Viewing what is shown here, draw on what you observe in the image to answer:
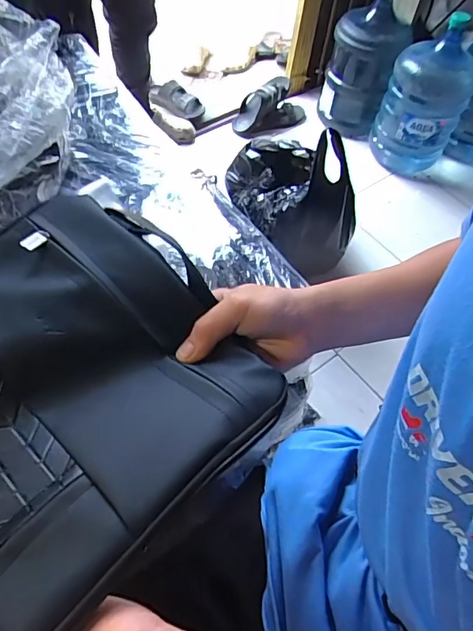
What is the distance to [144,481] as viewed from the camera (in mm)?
274

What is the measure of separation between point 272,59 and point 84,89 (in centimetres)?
149.4

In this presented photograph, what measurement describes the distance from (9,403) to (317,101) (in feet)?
5.926

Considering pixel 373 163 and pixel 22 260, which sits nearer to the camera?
pixel 22 260

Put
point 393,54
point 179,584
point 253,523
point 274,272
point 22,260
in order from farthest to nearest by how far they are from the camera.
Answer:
1. point 393,54
2. point 274,272
3. point 253,523
4. point 179,584
5. point 22,260

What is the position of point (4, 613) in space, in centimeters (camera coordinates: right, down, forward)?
(-11.4, 14.6, 23.4)

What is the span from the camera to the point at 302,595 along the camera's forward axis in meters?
0.400

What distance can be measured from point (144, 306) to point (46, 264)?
3.16 inches

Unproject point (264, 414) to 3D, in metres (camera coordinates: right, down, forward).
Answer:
(0.018, 0.063, 0.302)

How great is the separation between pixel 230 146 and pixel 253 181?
0.461 m

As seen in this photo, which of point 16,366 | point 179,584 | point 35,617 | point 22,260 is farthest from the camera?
point 179,584

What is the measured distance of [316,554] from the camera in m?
0.401

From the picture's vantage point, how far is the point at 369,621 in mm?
357

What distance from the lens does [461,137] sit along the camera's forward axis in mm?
1658

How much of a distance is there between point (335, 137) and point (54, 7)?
722mm

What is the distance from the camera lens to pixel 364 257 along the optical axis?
1.544 m

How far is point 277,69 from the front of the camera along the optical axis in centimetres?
208.7

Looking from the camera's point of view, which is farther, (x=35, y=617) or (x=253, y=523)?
(x=253, y=523)

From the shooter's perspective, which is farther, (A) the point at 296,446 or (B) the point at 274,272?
(B) the point at 274,272

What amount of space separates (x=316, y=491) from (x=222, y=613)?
13.3 centimetres

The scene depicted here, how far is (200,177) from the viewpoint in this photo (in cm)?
74.1

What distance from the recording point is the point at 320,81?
1979 millimetres

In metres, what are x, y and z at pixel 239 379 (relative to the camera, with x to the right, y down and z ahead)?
(0.002, 0.043, 0.318)
